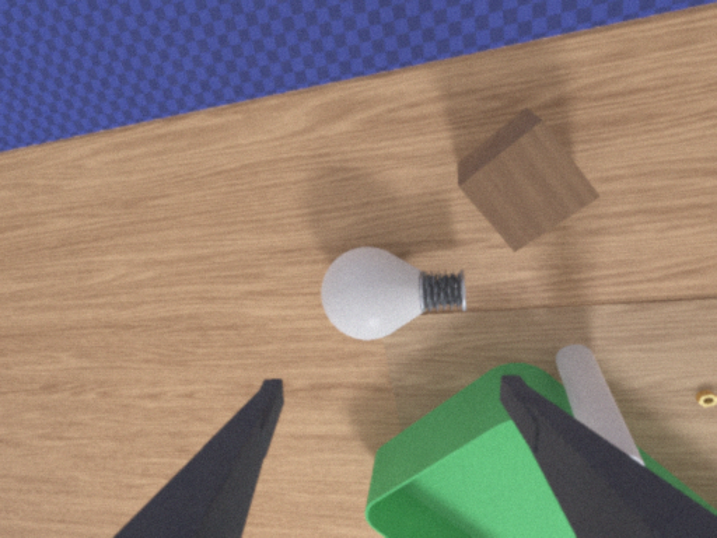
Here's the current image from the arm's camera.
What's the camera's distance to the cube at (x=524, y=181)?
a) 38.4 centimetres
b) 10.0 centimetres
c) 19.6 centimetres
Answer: c
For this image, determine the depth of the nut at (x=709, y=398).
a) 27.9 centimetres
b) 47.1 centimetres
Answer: a
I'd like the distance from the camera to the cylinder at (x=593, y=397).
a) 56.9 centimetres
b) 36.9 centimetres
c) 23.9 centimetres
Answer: c
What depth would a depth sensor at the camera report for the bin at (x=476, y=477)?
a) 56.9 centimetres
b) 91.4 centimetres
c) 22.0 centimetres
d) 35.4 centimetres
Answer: d
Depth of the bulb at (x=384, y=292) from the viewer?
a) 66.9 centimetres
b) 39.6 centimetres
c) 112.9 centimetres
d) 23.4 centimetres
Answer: d
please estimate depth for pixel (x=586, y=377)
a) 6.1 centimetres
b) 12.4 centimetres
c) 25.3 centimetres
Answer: c
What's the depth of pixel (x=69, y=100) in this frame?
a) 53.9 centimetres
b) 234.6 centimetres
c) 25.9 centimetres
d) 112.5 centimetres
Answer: d
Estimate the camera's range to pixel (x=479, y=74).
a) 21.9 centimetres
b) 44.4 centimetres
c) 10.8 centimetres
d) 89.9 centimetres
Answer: a
